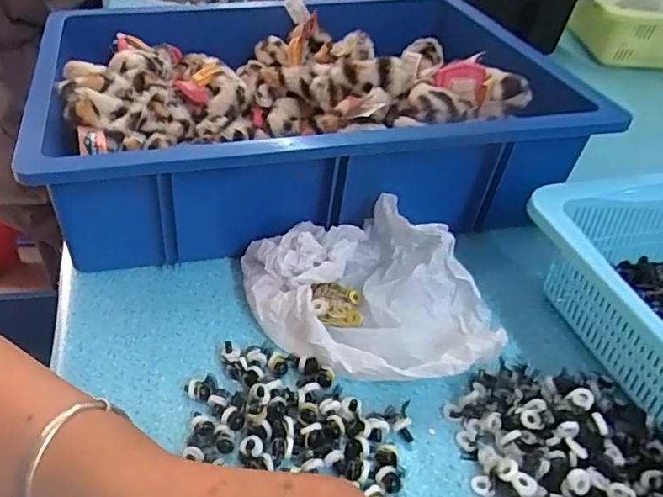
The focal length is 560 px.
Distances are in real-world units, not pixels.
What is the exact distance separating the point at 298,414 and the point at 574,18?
0.79 metres

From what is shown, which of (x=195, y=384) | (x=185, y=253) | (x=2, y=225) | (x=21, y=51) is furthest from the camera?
(x=2, y=225)

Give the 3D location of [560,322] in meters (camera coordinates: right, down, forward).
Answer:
(0.166, 0.055, 0.455)

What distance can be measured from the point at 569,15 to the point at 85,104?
73.9cm

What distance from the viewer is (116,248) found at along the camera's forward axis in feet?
1.35

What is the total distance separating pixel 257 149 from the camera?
37.7 centimetres

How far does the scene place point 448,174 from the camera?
0.45 m

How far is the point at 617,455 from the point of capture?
35.4 centimetres

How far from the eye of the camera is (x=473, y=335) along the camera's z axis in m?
0.38

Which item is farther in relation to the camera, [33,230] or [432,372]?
[33,230]

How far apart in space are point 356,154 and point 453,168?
0.09 metres

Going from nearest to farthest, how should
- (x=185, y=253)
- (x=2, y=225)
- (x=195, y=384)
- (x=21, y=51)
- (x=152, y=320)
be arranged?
(x=195, y=384) < (x=152, y=320) < (x=185, y=253) < (x=21, y=51) < (x=2, y=225)

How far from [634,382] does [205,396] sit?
0.885 feet

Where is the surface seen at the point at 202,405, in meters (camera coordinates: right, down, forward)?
(-0.082, 0.100, 0.345)

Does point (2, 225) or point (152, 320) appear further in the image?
point (2, 225)

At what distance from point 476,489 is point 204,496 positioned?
19.2 centimetres

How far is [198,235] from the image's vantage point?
1.390 feet

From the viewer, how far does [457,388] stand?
1.283 feet

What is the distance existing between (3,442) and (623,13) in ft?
3.02

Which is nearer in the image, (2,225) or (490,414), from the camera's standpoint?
(490,414)

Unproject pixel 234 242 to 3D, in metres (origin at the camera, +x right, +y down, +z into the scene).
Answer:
(-0.080, -0.005, 0.444)

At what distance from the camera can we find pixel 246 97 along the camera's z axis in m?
0.52

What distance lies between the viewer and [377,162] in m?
0.42
